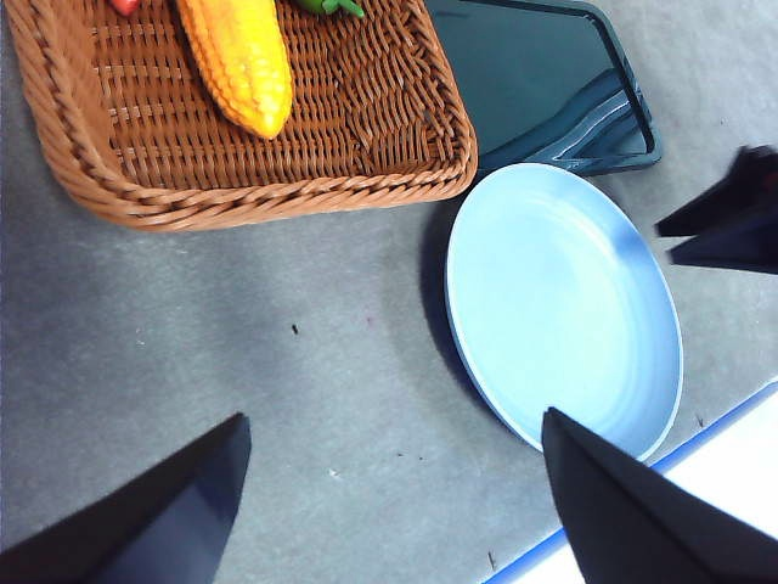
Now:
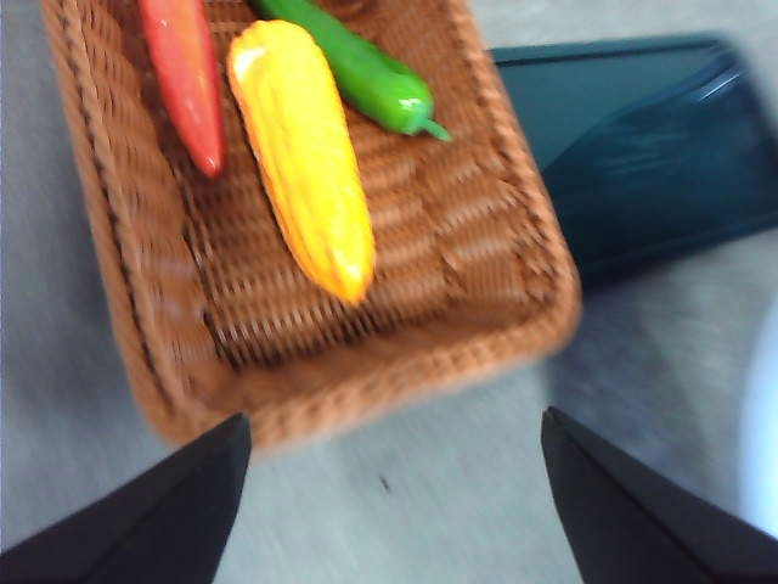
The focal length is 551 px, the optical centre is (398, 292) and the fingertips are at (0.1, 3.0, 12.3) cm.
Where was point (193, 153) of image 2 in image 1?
out of view
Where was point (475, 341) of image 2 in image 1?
[390, 178]
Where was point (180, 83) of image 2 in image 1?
out of view
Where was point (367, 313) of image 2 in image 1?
[282, 170]
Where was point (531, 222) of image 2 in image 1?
[436, 89]
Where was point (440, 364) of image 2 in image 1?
[358, 192]
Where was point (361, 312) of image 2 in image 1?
[275, 168]
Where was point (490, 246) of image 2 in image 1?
[398, 117]
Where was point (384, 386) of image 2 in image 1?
[305, 198]
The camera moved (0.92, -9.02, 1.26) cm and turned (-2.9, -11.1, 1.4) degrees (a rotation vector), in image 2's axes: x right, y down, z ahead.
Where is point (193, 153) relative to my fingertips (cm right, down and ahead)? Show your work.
In image 1: out of view, so can't triangulate
Depth by eye ≈ 26.9 cm
Right of the camera = (x - centre x) × depth / focal length = (193 - 398) × 26.9 / 551 = -10.0 cm
Down from the camera = (y - centre y) × depth / focal length = (153 - 292) × 26.9 / 551 = -6.8 cm
Offset = (right, down, depth) - fingertips = (-10.0, -6.8, 26.9) - (0.1, 3.0, 12.3) = (-10.1, -9.8, 14.6) cm
Is that point where the fingertips would close? no
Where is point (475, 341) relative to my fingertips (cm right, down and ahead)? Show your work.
In image 1: (390, 178)
Lens distortion: small
Without the rotation = (390, 178) rotated by (2.9, 11.1, -1.4) degrees = (495, 145)
Parallax in y = 145 - 341 = -196 px
Pixels from centre = 145 - 292 = -147 px
Depth = (focal length × move down - pixels from centre × move ahead) / parallax = (551 × (-9.02) - (-147) × 1.26) / (-196) = (-4970.02 - (-185.22)) / (-196) = -4784.8 / (-196) = 24.4 cm
Right of the camera = (x - centre x) × depth / focal length = (475 - 398) × 24.4 / 551 = 3.4 cm
Down from the camera = (y - centre y) × depth / focal length = (341 - 292) × 24.4 / 551 = 2.2 cm
Offset = (right, down, depth) - fingertips = (3.4, 2.2, 24.4) - (0.1, 3.0, 12.3) = (3.3, -0.8, 12.1) cm
Is that point where the fingertips would close? no
